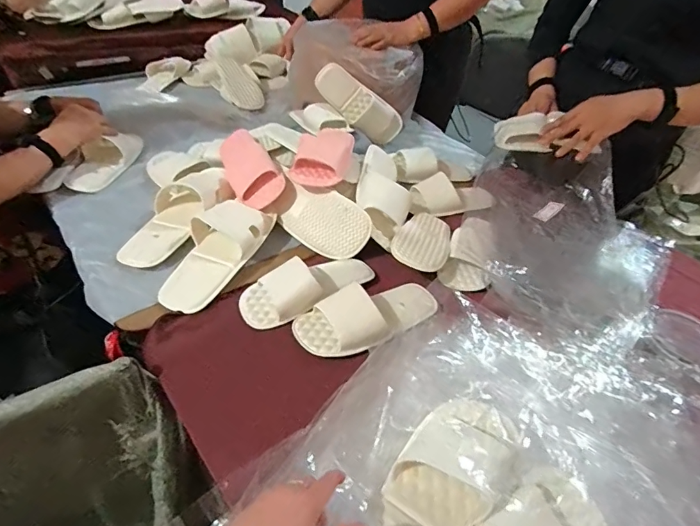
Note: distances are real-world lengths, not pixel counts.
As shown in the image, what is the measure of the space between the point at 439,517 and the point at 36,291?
93.8cm

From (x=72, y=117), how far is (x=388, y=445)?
0.906 metres

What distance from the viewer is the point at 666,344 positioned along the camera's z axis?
626mm

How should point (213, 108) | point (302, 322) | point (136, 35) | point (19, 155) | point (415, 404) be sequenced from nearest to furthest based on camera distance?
point (415, 404) → point (302, 322) → point (19, 155) → point (213, 108) → point (136, 35)

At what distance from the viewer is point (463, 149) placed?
1.257 metres

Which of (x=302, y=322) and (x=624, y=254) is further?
(x=624, y=254)

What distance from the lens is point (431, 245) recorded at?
31.28 inches

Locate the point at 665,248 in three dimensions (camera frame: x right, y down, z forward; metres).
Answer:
(0.709, -0.032, 0.964)

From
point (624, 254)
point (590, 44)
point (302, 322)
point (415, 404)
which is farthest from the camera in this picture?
point (590, 44)

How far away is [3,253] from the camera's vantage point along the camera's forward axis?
0.895 metres

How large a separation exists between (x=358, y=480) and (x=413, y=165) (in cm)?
75.3

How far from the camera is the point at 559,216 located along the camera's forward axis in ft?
2.887

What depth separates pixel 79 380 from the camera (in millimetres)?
549

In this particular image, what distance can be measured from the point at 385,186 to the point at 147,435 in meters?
0.619

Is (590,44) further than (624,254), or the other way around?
(590,44)

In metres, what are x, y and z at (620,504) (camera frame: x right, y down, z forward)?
(0.312, 0.278, 0.494)

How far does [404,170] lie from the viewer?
3.417ft

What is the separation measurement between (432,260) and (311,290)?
0.228 metres

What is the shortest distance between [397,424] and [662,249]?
31.90 inches

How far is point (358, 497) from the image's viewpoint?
483 millimetres

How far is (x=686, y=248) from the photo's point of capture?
1.078 metres

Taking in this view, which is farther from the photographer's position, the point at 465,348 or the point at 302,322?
the point at 302,322

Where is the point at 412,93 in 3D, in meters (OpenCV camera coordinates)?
(0.170, -0.462, 1.168)
